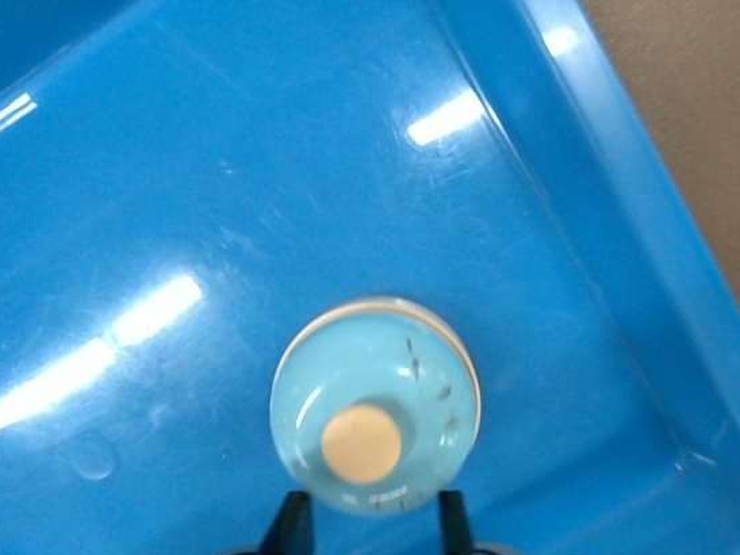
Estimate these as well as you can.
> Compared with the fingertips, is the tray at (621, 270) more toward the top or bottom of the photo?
Top.
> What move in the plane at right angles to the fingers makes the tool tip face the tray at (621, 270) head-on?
Right 2.8 in; up 3.0 in.
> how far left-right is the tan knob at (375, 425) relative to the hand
Right 0.1 in.
